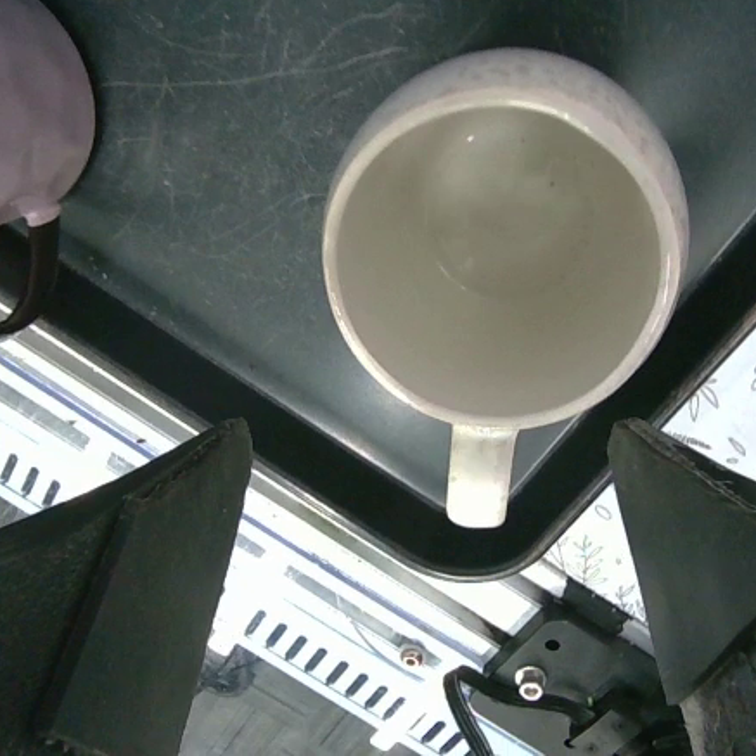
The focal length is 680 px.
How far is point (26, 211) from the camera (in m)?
0.229
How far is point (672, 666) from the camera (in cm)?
11.2
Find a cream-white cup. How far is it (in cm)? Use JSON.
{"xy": [506, 227], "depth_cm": 22.5}
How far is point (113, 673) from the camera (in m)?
0.086
